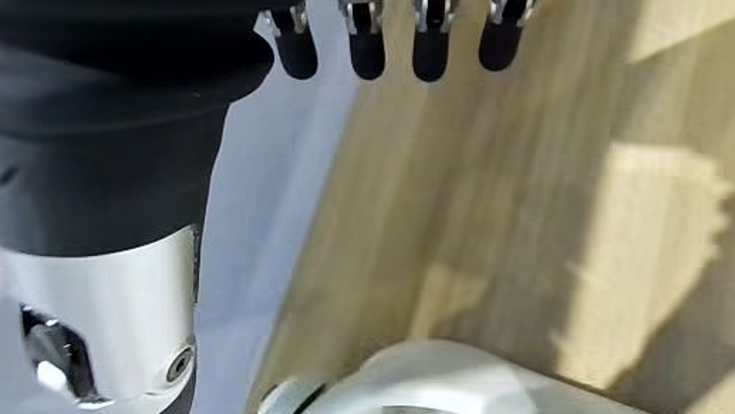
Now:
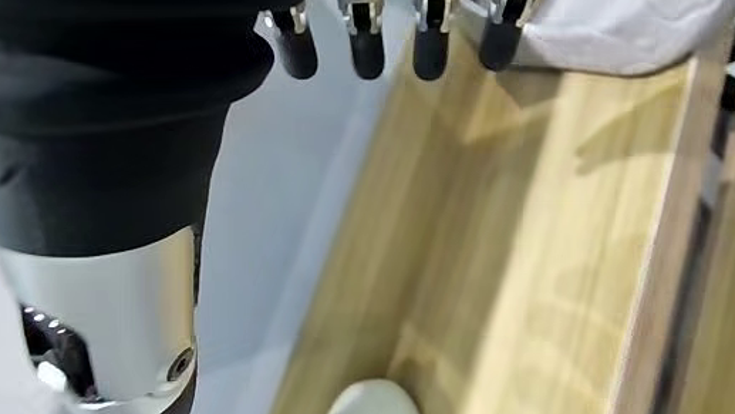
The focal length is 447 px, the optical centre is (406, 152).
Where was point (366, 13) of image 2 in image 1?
on the gripper
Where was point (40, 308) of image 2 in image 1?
on the gripper
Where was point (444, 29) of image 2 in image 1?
on the gripper
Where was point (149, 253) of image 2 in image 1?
on the gripper
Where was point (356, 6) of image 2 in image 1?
on the gripper
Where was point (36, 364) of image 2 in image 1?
on the gripper
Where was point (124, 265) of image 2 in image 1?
on the gripper
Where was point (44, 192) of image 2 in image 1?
on the gripper
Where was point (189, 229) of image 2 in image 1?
on the gripper
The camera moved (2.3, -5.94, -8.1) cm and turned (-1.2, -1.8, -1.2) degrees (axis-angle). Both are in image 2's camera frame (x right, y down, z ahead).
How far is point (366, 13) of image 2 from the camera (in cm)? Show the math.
In image 1: it moves with the camera, so can't triangulate
Depth by eye ≈ 15.6 cm
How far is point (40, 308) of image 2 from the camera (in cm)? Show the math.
In image 1: it moves with the camera, so can't triangulate
Depth by eye ≈ 6.3 cm
